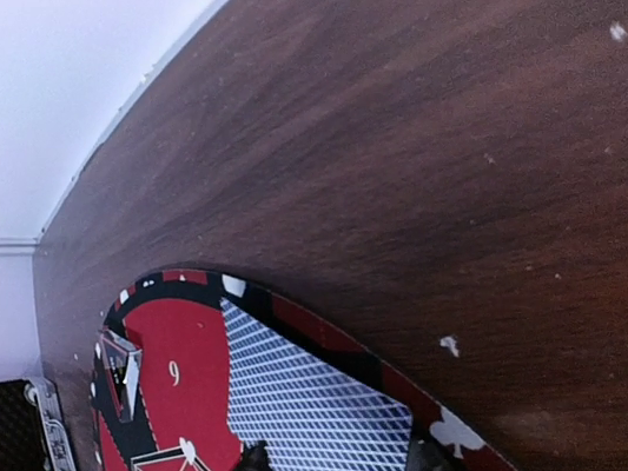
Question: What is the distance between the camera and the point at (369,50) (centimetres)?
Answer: approximately 11.3 centimetres

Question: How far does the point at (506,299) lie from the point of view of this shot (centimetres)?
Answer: approximately 8.4 centimetres

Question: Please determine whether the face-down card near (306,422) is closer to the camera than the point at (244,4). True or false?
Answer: true

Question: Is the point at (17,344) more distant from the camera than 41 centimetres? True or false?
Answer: true

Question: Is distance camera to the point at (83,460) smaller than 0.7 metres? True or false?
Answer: true

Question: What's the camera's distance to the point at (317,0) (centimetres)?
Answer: approximately 12.9 centimetres

